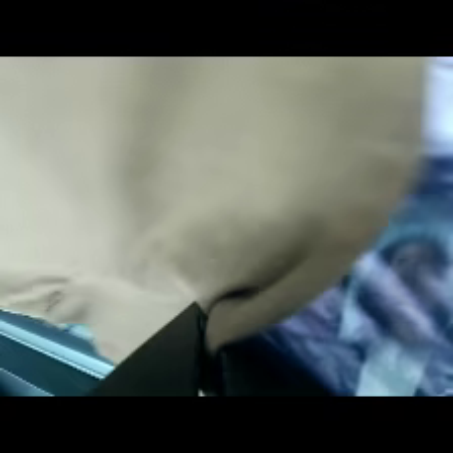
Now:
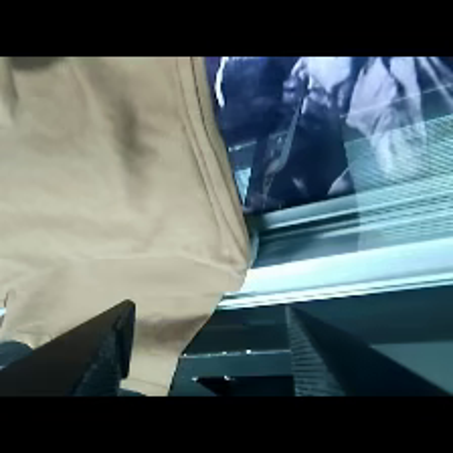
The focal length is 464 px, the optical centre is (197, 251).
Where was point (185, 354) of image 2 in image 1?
out of view
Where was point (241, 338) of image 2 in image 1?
out of view
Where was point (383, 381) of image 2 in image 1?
on the gripper
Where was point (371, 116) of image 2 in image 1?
out of view
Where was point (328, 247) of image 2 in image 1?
out of view
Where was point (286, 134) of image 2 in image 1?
out of view
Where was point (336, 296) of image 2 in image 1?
out of view
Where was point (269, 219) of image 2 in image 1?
out of view
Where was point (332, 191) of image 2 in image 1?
out of view
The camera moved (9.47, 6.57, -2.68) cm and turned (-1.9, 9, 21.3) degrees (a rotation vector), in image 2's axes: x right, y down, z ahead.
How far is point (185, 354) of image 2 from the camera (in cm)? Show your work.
Match in image 1: out of view, so can't triangulate
Estimated depth: about 35.5 cm
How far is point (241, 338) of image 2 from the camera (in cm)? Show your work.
Match in image 1: out of view, so can't triangulate
Estimated depth: about 33.3 cm
